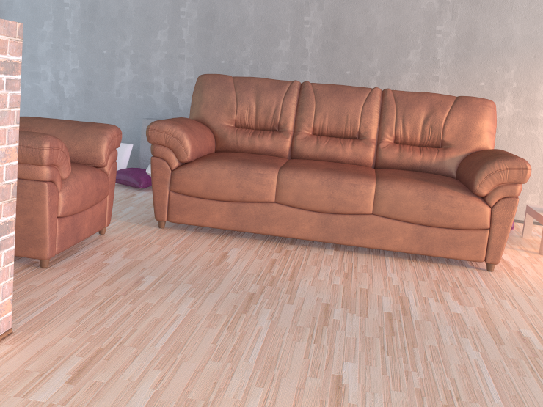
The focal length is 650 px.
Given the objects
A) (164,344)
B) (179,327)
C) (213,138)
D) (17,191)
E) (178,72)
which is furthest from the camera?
(178,72)

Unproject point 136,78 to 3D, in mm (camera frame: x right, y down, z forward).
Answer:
(-1167, -1081, 5558)

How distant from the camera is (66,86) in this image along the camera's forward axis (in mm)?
5656

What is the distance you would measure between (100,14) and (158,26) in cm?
53

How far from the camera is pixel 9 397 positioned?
182 centimetres

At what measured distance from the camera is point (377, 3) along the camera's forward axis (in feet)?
17.0

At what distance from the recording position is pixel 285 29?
17.4ft

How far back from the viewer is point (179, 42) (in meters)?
5.45

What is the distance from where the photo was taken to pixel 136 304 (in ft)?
8.66

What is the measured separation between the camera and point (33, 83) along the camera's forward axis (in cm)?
570

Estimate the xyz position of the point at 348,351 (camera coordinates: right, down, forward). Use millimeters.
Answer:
(279, 536, 2400)

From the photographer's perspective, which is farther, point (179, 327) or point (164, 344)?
point (179, 327)

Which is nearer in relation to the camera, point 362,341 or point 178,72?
point 362,341

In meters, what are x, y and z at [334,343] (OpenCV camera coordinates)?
(0.23, 0.52, 2.46)

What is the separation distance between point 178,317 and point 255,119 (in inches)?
85.5

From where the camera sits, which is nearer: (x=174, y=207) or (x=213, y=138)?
(x=174, y=207)

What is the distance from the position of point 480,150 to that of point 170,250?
7.02 ft

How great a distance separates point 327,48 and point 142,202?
6.52 ft

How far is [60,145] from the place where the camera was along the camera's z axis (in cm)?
289

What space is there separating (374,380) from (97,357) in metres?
0.91

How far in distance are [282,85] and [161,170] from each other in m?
1.15

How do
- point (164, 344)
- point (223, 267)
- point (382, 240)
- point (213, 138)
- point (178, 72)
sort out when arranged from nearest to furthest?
1. point (164, 344)
2. point (223, 267)
3. point (382, 240)
4. point (213, 138)
5. point (178, 72)

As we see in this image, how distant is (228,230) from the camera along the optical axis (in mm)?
4066
